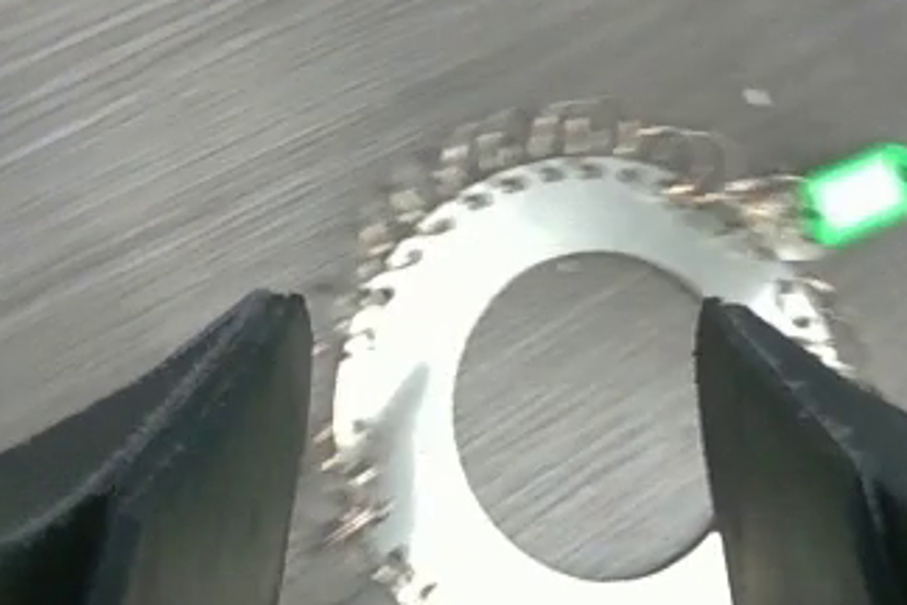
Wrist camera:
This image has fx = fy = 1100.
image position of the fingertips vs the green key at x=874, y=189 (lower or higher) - lower
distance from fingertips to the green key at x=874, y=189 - 21 cm
